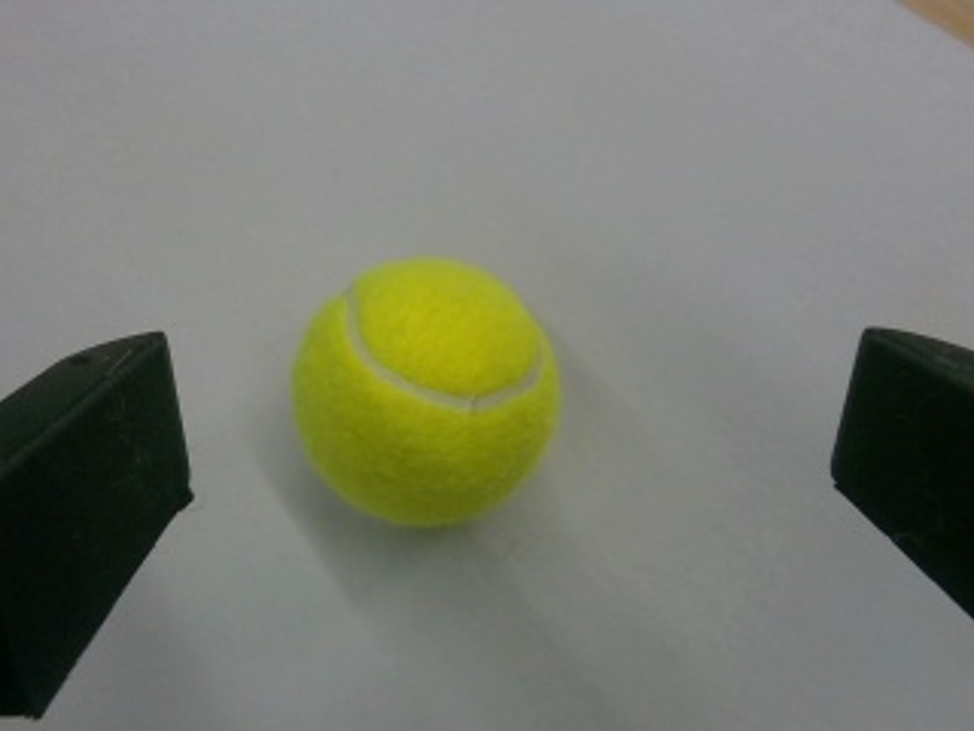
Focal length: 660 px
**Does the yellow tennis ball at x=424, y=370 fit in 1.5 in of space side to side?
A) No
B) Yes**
A

